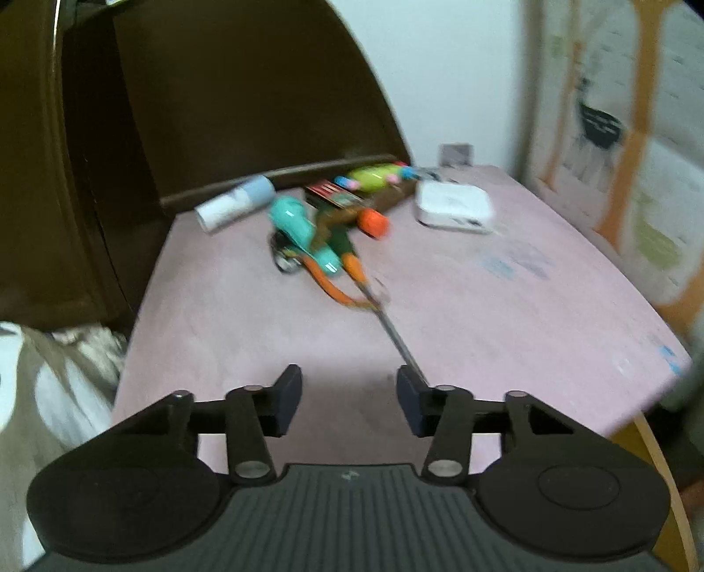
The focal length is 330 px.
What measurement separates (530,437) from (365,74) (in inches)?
14.94

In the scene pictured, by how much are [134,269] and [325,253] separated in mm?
194

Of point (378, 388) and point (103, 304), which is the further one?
point (103, 304)

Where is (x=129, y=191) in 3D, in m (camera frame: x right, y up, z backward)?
(-0.234, 0.110, -0.282)

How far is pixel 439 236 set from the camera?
0.307 m

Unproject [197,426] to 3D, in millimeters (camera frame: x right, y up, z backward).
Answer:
(-44, -39, -84)

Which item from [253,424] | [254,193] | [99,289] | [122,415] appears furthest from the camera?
[254,193]

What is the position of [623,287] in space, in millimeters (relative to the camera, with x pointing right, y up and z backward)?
(268, 7, -238)

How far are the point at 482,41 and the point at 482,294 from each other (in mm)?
356

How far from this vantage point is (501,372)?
193 mm

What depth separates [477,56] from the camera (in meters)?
0.333

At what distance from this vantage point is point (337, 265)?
26.6cm

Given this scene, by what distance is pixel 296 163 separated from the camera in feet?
1.236

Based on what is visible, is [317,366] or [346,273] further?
[346,273]

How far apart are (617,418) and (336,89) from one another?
40.7 centimetres

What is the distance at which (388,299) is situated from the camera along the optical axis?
0.816 ft

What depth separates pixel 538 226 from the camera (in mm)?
316

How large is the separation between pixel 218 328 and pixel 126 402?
9.4cm

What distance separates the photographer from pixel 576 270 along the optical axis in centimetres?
26.0

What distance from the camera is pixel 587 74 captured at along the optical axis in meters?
0.214

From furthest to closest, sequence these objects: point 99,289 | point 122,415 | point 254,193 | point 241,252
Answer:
point 254,193, point 241,252, point 99,289, point 122,415

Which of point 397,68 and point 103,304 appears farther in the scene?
point 397,68

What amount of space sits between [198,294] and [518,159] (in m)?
0.504
